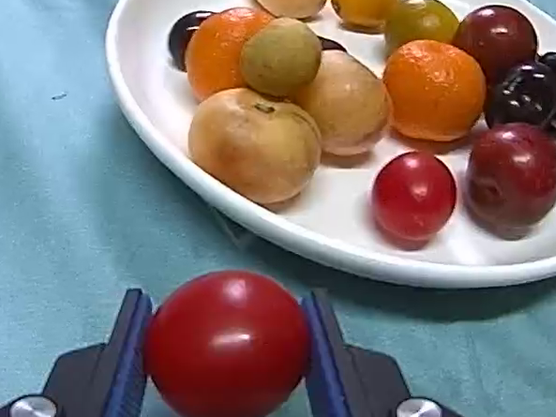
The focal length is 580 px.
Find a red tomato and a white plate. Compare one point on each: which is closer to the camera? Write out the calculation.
Red tomato: pixel (225, 347), depth ≈ 9.9 cm
White plate: pixel (340, 199), depth ≈ 21.4 cm
Depths: 9.9 < 21.4
Closer to the camera: red tomato
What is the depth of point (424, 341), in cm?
17.6
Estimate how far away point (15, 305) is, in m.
0.173
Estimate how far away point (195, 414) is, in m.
0.101
